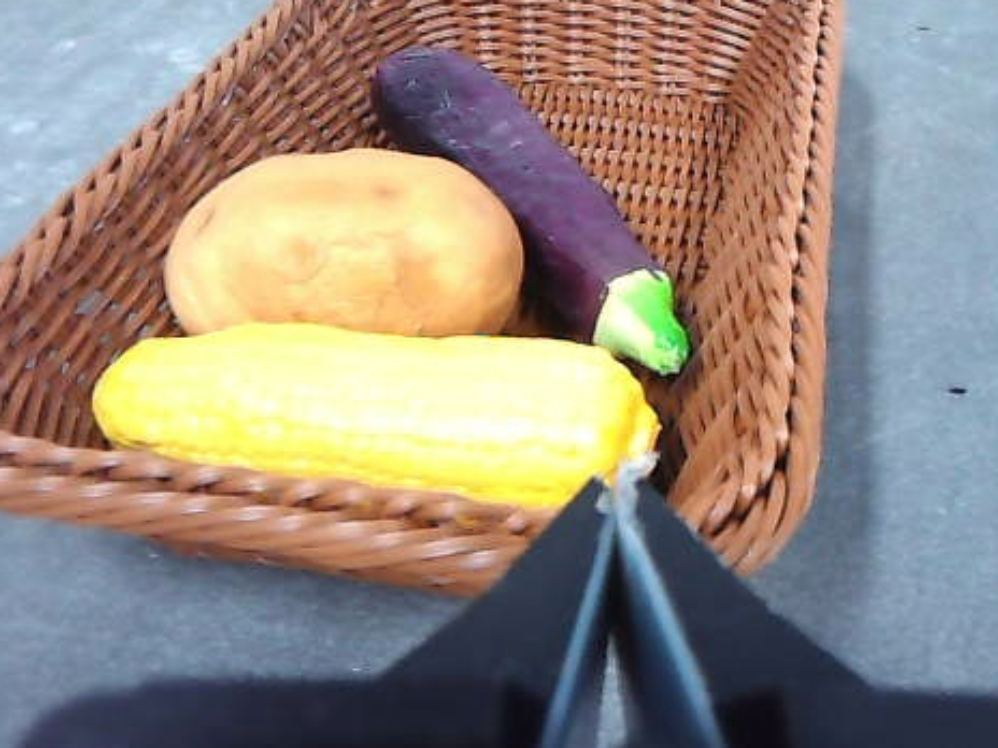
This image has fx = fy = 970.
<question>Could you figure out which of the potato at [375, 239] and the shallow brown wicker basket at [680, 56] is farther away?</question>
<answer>The shallow brown wicker basket is the more distant one.</answer>
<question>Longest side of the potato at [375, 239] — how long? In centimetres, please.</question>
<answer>8.7 centimetres, roughly.</answer>
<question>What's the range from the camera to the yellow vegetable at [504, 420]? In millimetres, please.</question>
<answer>Depth: 210 millimetres.</answer>
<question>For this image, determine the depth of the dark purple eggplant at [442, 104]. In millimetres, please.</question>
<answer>It's 312 millimetres away.</answer>
